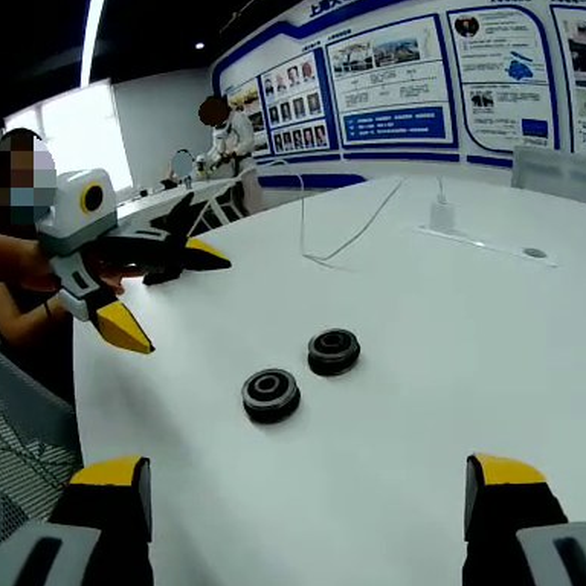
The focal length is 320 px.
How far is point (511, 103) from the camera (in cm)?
143.1
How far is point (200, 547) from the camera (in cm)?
14.2
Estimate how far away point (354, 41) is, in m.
1.975
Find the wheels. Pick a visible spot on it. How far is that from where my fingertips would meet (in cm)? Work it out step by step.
Where the fingertips would meet: pixel (317, 456), depth ~ 12.5 cm
Wheels: pixel (269, 394), depth ~ 22.5 cm
Ahead = object depth - fingertip depth = 22.5 - 12.5 = 10.0 cm
Right of the fingertips ~ -3.2 cm
Down from the fingertips ~ 0.0 cm
Straight-line distance = sqrt(ahead**2 + right**2 + down**2) = sqrt(10.0**2 + (-3.2)**2 + 0.0**2) = 10.5 cm
